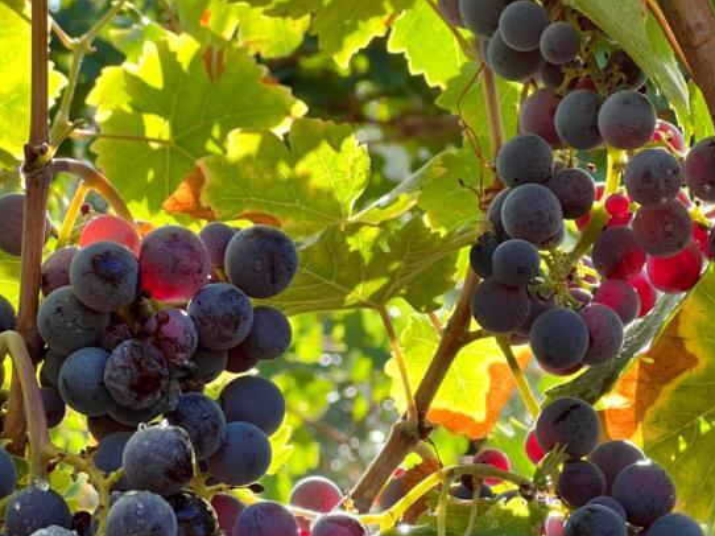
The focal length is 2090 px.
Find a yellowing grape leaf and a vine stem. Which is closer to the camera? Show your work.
Yellowing grape leaf: pixel (178, 112), depth: about 67.0 cm
Vine stem: pixel (441, 357), depth: about 58.4 cm
Compare the depths: 58.4 < 67.0
Answer: vine stem
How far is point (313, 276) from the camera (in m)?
0.569
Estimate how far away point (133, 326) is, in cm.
46.4
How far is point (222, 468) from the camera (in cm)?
47.2
